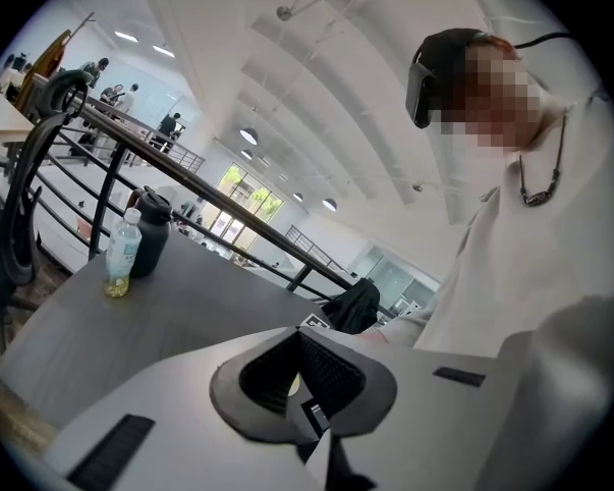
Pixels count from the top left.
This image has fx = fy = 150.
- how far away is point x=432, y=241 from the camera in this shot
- About 11.5 ft
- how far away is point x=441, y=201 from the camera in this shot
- About 9.2 ft
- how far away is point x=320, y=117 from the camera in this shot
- About 10.5 ft
